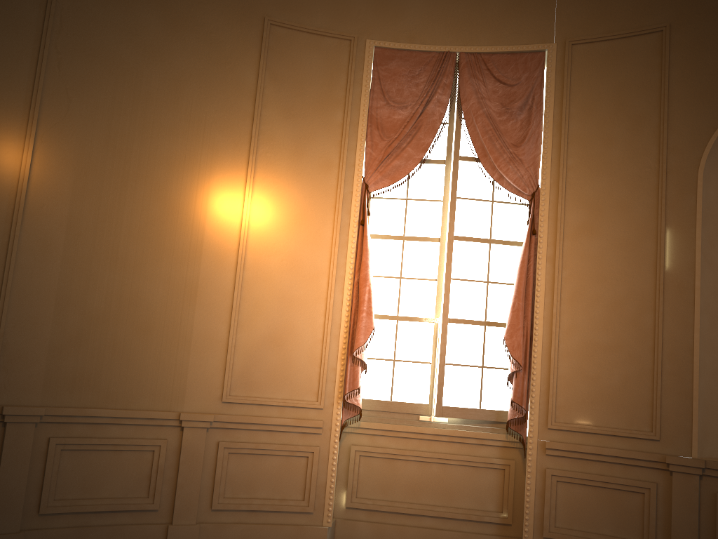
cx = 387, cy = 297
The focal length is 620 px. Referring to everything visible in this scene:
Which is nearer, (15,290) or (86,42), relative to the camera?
(15,290)

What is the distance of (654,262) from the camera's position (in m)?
4.10

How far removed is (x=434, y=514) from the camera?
4.48 m

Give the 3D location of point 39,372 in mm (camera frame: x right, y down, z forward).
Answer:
(-2088, 444, 3729)

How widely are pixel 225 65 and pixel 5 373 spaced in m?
2.50

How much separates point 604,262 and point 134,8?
361cm

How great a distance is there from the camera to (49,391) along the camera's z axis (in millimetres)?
3759

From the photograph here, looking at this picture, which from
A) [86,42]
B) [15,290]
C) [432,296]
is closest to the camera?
[15,290]

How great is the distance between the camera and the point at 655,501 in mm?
3864

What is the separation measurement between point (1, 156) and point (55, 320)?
100 cm

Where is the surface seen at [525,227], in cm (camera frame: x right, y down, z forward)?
(104, -53, 471)

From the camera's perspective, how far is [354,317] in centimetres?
443

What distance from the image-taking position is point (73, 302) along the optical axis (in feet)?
12.7

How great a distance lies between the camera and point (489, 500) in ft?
14.7

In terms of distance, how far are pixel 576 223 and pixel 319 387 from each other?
2146 mm

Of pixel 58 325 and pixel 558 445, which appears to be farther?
pixel 558 445

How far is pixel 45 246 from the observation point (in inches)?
149

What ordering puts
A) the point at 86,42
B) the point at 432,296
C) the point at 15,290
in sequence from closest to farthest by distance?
1. the point at 15,290
2. the point at 86,42
3. the point at 432,296

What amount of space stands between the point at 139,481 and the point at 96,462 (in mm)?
296

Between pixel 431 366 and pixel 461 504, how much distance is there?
3.33 feet

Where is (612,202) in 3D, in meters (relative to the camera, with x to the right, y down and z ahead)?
(1.55, -0.66, 4.28)

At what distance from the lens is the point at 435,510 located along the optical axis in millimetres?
4499

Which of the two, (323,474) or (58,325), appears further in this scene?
(323,474)
